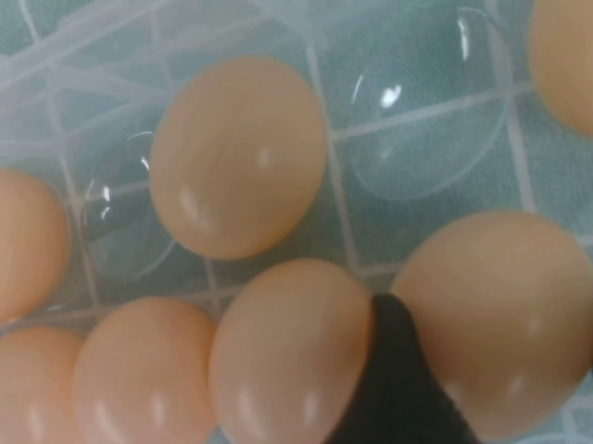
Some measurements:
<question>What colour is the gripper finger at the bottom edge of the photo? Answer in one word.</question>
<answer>Black</answer>
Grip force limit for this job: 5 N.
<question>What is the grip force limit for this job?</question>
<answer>5 N</answer>
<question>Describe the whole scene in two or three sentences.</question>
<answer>Several light brown eggs sit in what looks like a clear plastic tray, with some empty round spots between them. Under the clear plastic is a blue-green surface with a grid of pale lines. A dark gripper finger reaches in from the bottom edge, next to the eggs.</answer>
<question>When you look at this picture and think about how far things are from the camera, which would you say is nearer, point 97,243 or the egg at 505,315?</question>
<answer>the egg at 505,315</answer>
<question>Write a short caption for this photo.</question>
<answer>A dark gripper finger reaches in among brown eggs in a clear plastic tray.</answer>
